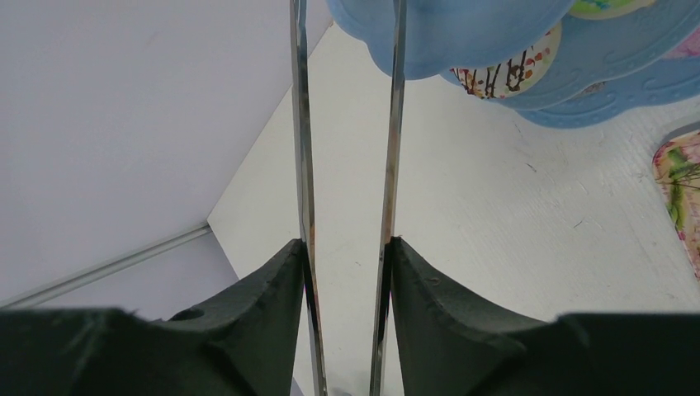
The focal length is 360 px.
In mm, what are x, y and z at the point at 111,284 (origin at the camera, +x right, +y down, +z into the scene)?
(-562, 195, 831)

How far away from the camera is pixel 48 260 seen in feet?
2.12

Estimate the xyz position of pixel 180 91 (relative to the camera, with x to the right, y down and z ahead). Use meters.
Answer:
(-0.208, -0.133, 0.432)

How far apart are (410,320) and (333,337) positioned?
0.67 metres

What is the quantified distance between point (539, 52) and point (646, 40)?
48 millimetres

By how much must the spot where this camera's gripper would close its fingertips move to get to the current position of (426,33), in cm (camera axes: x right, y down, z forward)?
(3.5, -9.2, 0.8)

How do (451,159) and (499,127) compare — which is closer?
(499,127)

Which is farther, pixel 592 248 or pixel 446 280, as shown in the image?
pixel 592 248

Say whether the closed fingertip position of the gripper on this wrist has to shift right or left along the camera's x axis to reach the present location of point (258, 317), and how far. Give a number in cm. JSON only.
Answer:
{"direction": "left", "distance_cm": 1.7}

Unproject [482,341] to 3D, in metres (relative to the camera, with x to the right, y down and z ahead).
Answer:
(0.017, 0.018, 0.045)

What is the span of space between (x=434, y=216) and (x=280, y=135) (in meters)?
0.31

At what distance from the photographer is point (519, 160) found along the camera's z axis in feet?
1.17

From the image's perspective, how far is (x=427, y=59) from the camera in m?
0.16

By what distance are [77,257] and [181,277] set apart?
0.26 meters

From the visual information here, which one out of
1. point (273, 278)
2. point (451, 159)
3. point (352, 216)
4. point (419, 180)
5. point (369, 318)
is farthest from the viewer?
point (369, 318)

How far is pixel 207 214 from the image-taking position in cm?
93.4

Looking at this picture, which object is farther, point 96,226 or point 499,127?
point 96,226

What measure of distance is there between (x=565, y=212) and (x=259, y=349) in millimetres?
354

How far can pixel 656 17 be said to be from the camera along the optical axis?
0.17m

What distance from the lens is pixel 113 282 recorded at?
2.739ft

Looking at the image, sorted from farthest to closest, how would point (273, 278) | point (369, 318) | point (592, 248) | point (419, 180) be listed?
point (369, 318) > point (419, 180) > point (592, 248) > point (273, 278)

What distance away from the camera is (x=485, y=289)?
43.3cm

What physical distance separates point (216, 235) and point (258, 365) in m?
0.97

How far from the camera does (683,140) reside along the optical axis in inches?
10.35

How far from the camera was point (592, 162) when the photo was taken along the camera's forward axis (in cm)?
31.3

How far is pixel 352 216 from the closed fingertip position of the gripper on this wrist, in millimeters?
408

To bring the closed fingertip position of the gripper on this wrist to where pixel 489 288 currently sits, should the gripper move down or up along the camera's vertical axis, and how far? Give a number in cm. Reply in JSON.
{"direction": "down", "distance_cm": 8.8}
